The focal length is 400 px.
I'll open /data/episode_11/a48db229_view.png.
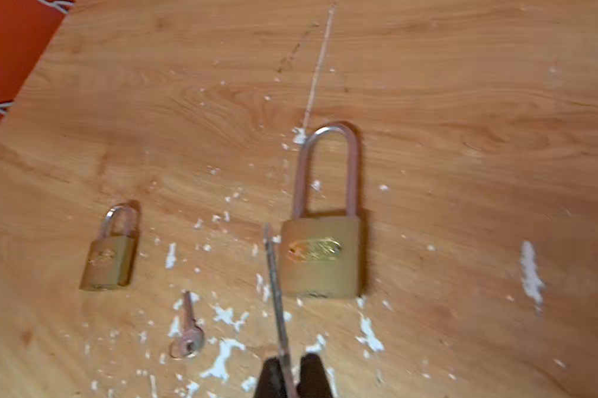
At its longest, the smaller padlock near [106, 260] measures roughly 3.0 inches.
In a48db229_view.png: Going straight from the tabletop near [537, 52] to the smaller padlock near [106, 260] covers 14.0 inches.
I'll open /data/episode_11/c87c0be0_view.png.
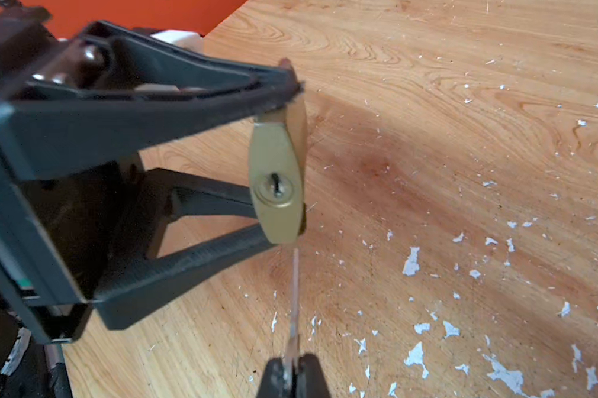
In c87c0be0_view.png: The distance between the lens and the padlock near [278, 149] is 4.9 inches.
